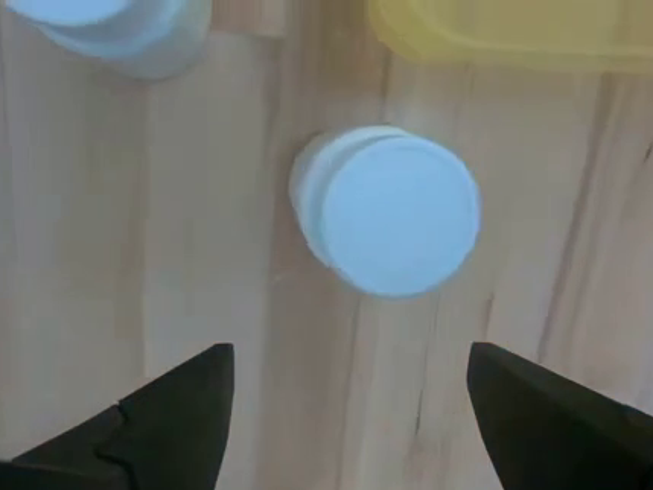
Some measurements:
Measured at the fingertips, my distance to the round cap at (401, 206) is 3 cm.
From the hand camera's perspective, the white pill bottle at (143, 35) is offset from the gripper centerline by 7 cm up.
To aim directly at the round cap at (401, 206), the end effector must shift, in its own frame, up.
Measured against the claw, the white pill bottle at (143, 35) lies left.
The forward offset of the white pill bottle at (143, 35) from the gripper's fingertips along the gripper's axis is 2 cm.
